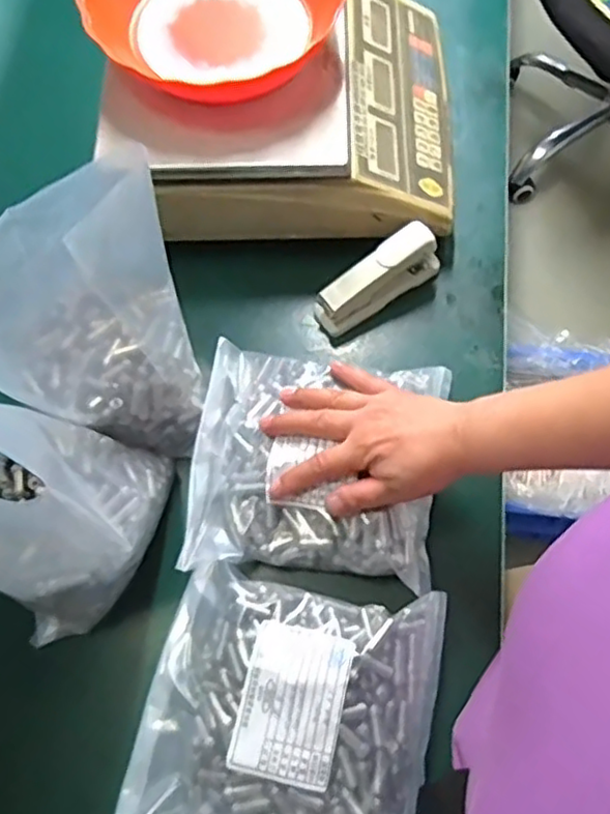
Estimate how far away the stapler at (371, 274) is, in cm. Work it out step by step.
Edge pixels: (315, 320), (436, 239)
Actual span ~ 12.7 cm
Span in pixels = sqrt((436 - 315)**2 + (320 - 239)**2) = 146 px
Focal length ~ 680 px
Depth = focal length * actual span / span in pixels = 680 * 12.7 / 146 = 59.2 cm
